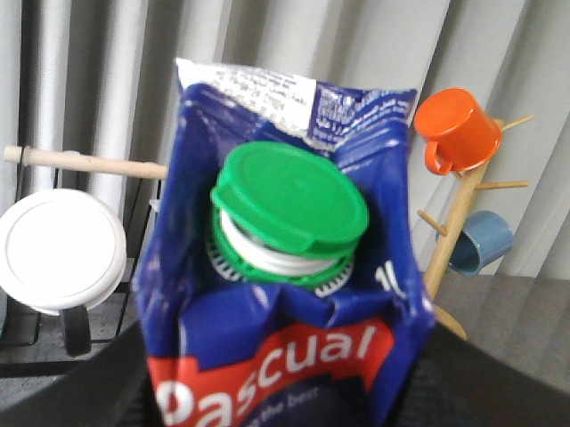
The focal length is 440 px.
**Where does the carton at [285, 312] lie vertically with respect to the gripper's line of approach, according to the wrist camera? I need it in cm.**
2.9 up

